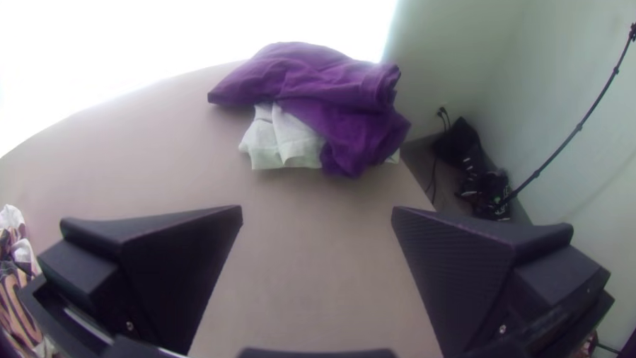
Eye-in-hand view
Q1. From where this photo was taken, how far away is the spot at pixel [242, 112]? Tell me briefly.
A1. Looks like 14.3 in.

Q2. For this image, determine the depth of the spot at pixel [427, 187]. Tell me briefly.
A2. About 50.9 in from the camera.

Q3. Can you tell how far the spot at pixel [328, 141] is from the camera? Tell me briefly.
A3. Around 10.6 in.

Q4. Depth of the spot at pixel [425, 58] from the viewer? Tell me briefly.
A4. That's 32.5 in.

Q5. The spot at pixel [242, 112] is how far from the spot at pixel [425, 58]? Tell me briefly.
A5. 32.2 in or so.

